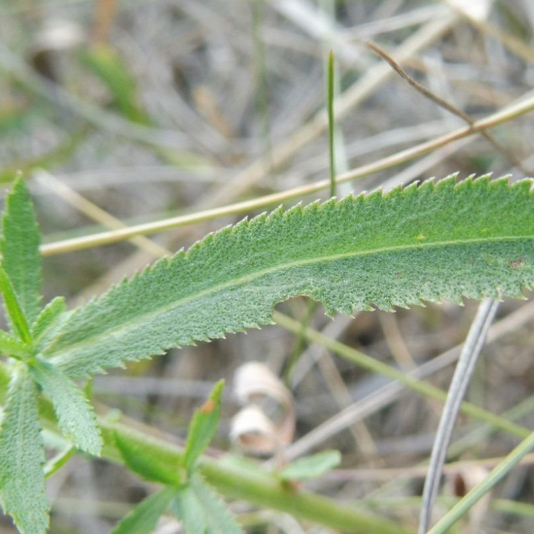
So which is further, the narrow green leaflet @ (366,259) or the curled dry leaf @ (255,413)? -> The curled dry leaf
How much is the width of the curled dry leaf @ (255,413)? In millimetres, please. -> 7 mm
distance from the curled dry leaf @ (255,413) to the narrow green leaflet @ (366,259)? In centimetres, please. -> 3.3 cm
